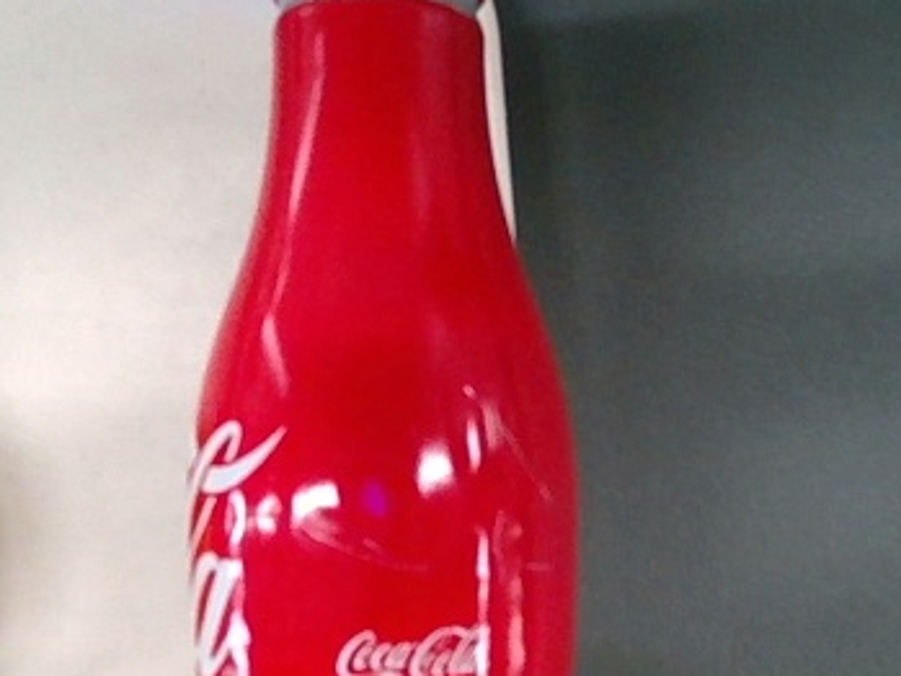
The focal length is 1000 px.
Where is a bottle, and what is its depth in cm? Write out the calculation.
Location: (385, 476)
Edge pixels: (200, 445), (571, 445)
Apparent size = 571 − 200 = 371 px
Real size ≈ 4.3 cm
Depth = focal length × real size / apparent size = 1000 × 4.3 / 371 = 11.6 cm
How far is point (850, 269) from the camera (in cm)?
21.1
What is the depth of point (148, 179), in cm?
20.9
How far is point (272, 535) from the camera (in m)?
0.11
